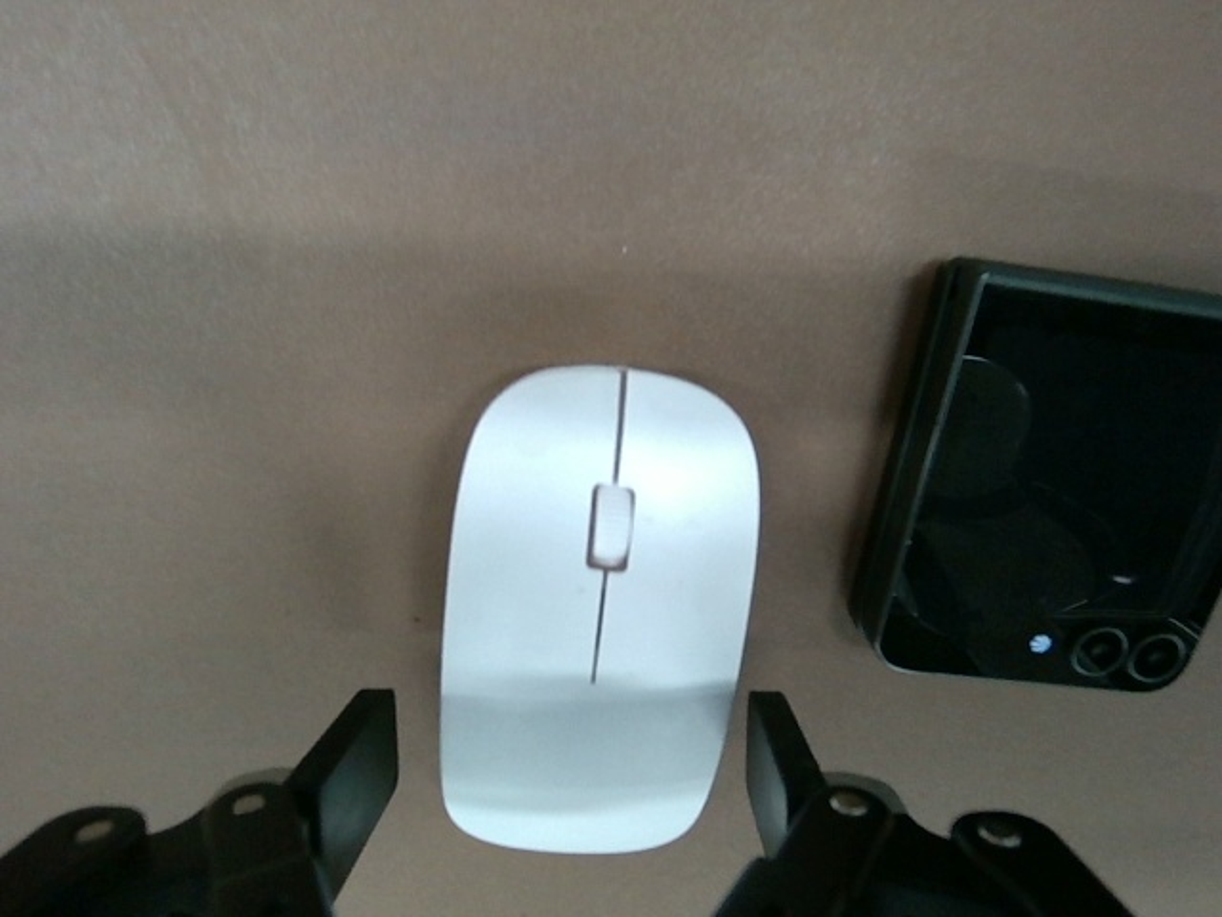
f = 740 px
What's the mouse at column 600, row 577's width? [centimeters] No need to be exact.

6 centimetres

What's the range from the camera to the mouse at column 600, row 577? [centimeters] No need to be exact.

13 centimetres

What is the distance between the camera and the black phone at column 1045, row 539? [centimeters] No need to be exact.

15 centimetres

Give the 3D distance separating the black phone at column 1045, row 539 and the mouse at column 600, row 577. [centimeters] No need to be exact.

9 centimetres

